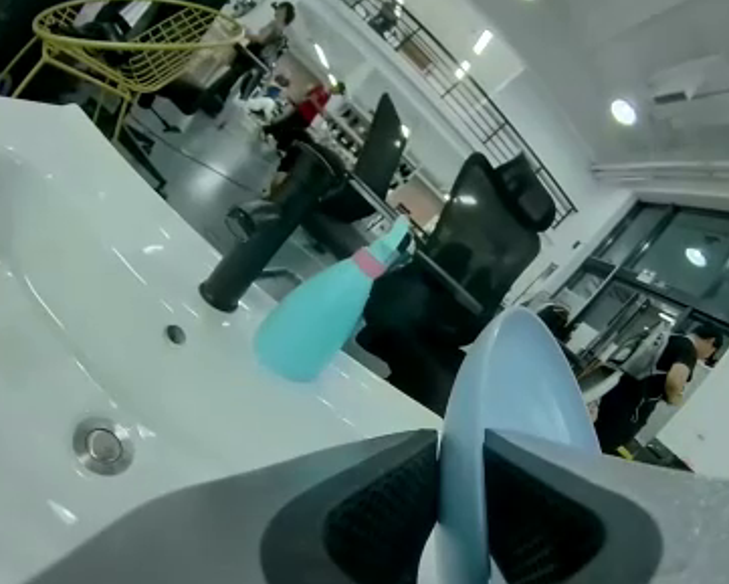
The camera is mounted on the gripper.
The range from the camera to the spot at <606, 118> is 3.84m.
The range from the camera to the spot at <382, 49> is 4.22m.
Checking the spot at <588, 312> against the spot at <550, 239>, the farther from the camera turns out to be the spot at <550, 239>.
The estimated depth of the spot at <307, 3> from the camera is 3.99m.
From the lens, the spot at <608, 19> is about 2.53m away.
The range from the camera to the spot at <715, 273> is 2.15m.
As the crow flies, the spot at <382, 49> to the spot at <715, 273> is 5.98m.
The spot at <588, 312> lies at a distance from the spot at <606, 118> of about 3.67m.
